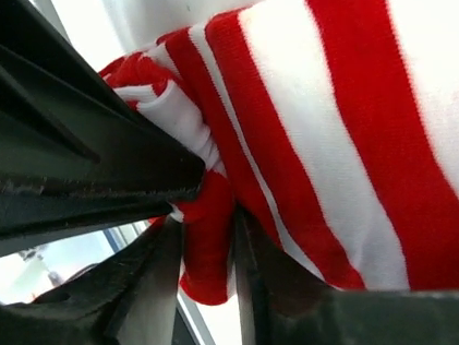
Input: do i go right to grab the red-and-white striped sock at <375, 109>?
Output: yep
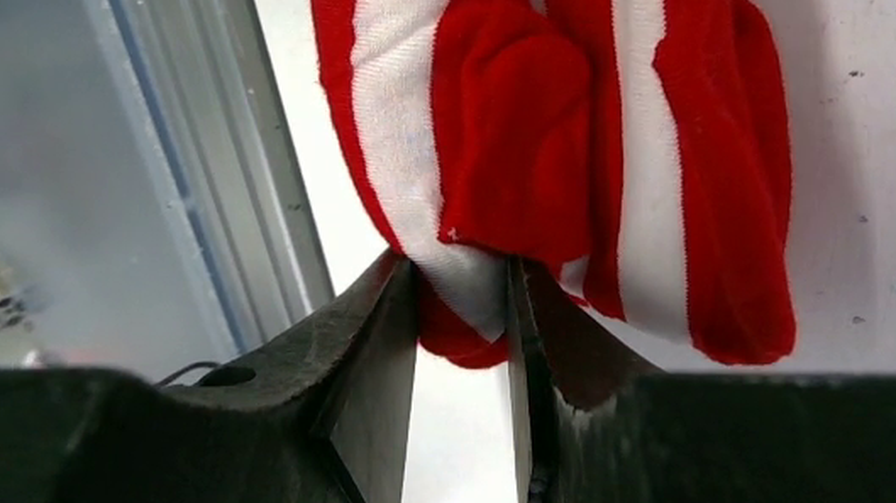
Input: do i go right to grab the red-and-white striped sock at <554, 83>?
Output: yep
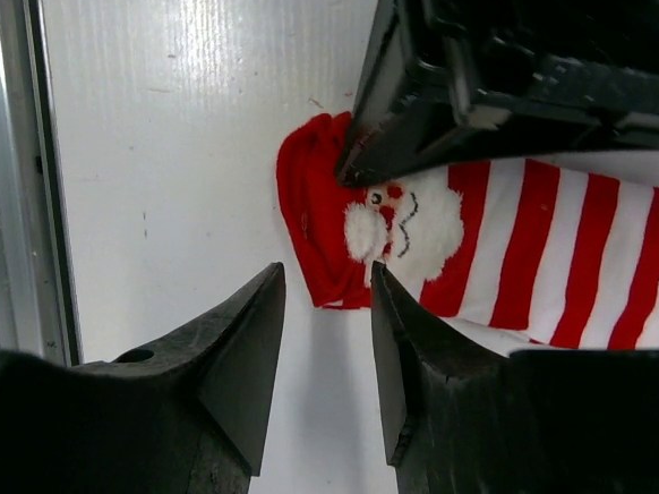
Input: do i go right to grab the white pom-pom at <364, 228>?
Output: yep
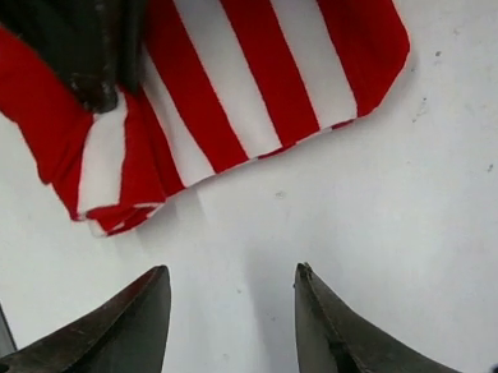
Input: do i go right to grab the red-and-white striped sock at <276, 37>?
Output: yep
